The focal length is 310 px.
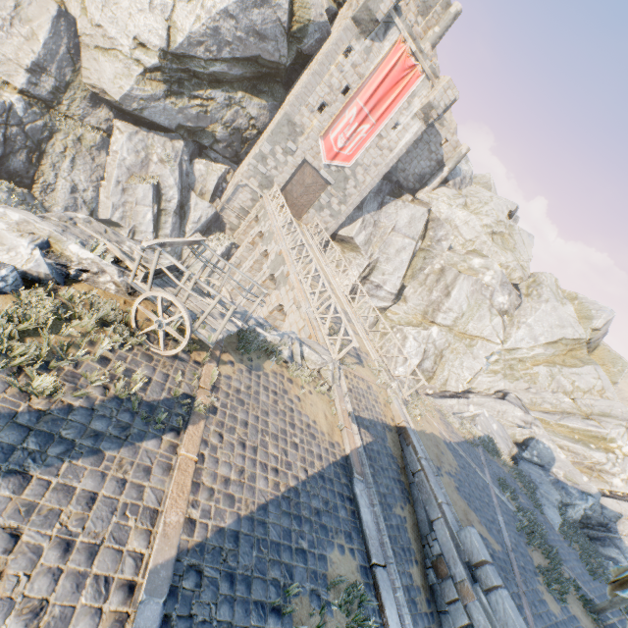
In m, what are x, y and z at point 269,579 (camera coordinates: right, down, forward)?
(-0.63, 3.74, 4.42)

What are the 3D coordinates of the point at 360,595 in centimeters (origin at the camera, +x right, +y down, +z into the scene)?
(78, 470, 525)

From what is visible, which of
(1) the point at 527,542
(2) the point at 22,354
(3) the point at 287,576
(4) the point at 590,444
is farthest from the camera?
(4) the point at 590,444

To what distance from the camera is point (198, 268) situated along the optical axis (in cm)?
2331

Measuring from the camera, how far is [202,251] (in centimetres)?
686

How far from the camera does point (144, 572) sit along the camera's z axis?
3551 mm

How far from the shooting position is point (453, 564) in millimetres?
7957

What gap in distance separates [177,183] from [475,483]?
23.7m

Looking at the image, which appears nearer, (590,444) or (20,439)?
(20,439)

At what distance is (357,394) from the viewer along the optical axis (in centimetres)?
1097

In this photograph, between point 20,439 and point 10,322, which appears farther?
point 10,322

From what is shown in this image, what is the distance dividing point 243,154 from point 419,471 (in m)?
24.0

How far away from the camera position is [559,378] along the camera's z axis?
25.7 meters

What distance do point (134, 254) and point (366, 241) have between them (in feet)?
79.3

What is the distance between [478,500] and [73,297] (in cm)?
1363

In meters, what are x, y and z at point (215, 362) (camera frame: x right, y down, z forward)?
(-2.13, 1.05, 6.79)

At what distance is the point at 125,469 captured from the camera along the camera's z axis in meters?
4.16

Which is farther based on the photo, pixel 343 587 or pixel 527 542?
pixel 527 542

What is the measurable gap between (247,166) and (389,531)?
23.3 metres

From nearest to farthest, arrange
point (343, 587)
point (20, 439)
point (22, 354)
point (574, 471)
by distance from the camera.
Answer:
1. point (20, 439)
2. point (22, 354)
3. point (343, 587)
4. point (574, 471)

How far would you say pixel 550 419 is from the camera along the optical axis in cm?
2178

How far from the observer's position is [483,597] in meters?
7.29

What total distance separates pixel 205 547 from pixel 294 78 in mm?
27793
